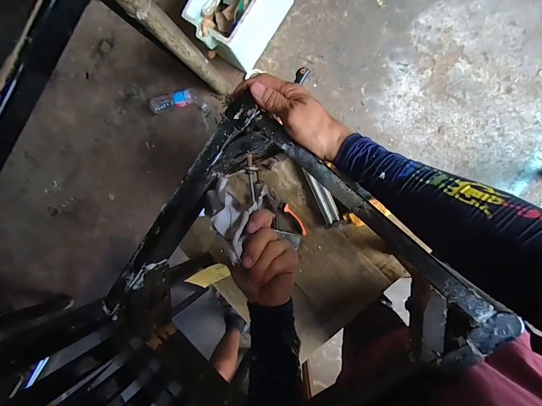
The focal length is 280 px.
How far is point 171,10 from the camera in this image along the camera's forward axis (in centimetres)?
145.9

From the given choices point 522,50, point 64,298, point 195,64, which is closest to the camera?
point 195,64

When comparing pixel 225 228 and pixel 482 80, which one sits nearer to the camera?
pixel 225 228

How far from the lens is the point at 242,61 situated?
1205 mm

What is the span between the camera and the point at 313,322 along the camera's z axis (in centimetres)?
76.3

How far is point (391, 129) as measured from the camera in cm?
124.6

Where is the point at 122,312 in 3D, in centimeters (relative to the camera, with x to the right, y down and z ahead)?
(-22.1, 16.3, 41.2)

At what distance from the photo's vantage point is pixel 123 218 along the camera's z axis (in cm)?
145.5

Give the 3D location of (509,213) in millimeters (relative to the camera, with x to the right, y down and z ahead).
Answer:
(205, 9, 238)

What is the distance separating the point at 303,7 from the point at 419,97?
2.169 feet

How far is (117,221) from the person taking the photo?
1.445 metres

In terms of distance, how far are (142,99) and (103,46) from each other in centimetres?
34.9

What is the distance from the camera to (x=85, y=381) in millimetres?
365

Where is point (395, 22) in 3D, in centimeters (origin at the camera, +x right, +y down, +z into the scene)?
(53.6, -78.2, 119.8)

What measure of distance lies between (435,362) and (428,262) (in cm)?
11.3

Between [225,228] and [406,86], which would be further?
[406,86]

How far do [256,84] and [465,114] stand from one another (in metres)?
1.248

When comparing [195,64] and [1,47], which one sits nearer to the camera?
[1,47]

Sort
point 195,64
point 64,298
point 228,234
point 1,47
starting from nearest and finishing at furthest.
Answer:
point 228,234, point 1,47, point 195,64, point 64,298

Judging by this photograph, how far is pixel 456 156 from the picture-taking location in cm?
121.1

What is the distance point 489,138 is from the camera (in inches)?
47.01

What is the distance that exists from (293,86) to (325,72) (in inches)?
41.88

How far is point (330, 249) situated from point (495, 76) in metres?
1.121
